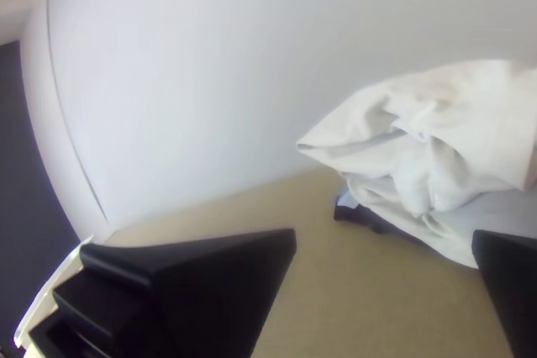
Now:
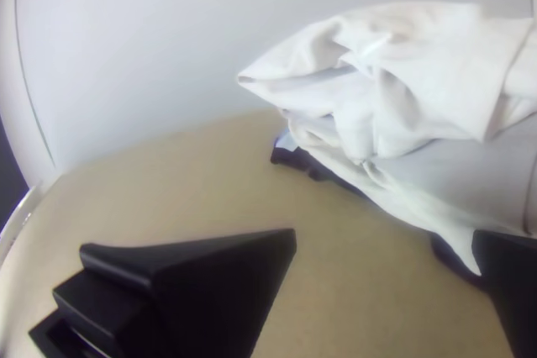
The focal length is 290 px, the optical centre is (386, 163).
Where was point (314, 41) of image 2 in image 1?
[368, 112]
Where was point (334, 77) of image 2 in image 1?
[387, 140]
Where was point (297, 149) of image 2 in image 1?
[359, 206]
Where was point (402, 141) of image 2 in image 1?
[455, 197]
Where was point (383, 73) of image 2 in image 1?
[433, 139]
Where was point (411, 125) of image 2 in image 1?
[461, 183]
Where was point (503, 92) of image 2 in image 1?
[536, 144]
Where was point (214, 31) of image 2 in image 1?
[262, 95]
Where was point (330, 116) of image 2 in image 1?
[389, 177]
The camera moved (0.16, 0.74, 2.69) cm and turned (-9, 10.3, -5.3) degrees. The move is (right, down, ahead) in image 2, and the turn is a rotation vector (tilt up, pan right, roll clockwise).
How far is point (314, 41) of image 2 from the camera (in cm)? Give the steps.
Match in image 1: (368, 112)
Lens distortion: too large to triangulate
Depth by eye ≈ 19.1 cm
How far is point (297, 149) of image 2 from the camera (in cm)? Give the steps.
Match in image 1: (359, 206)
Lens distortion: small
With the camera's turn undone = (359, 206) rotated by (9, -10.3, 5.3) degrees = (304, 156)
Disparity in x = 304 − 297 = 7 px, too small to triangulate
Depth by eye ≈ 31.0 cm
